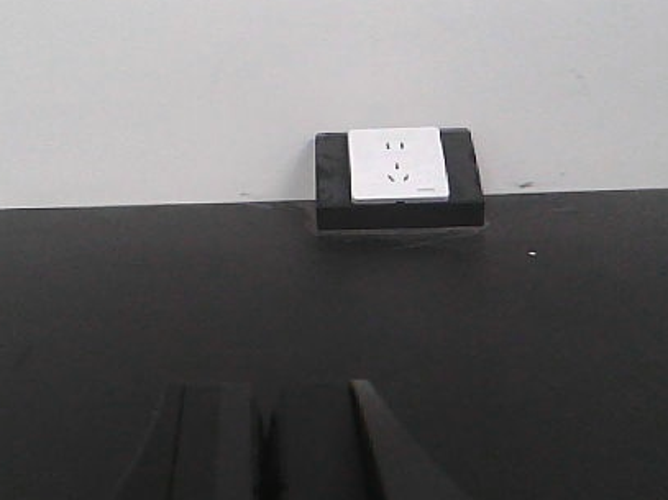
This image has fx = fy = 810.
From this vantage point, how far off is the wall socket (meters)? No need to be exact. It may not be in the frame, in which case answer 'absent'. 0.73m
